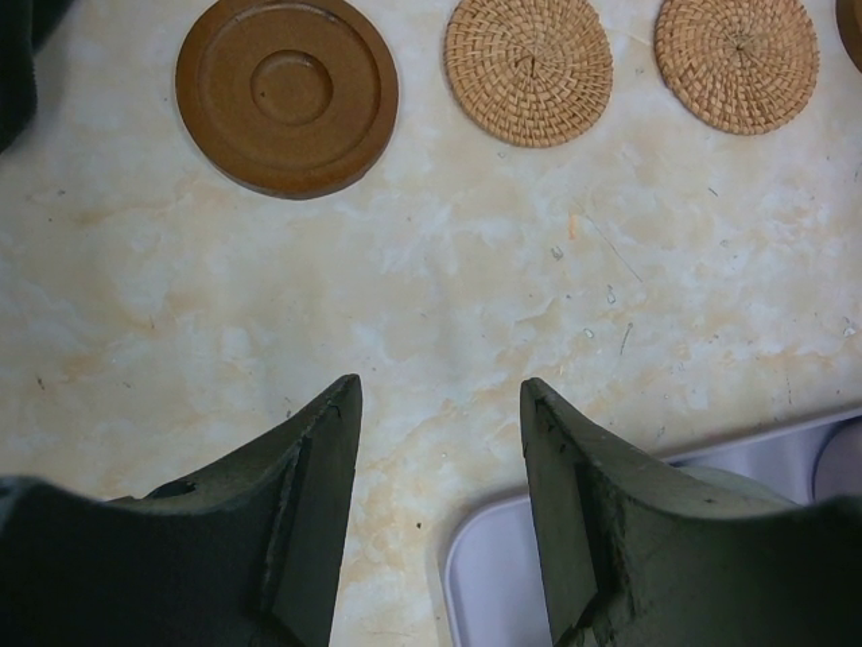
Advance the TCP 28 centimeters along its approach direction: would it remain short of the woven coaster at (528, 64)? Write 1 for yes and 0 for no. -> 0
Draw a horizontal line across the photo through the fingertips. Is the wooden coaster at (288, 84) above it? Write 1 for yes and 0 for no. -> 1.
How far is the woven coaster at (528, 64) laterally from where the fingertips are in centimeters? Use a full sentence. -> Taken left-right from the claw, the woven coaster at (528, 64) is located 4.7 centimeters right.
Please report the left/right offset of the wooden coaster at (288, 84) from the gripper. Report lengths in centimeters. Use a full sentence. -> The horizontal offset in the image from the tool tip to the wooden coaster at (288, 84) is 8.0 centimeters left.
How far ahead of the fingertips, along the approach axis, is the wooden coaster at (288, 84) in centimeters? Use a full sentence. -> To be level with the wooden coaster at (288, 84), the gripper must still advance 18.5 centimeters.
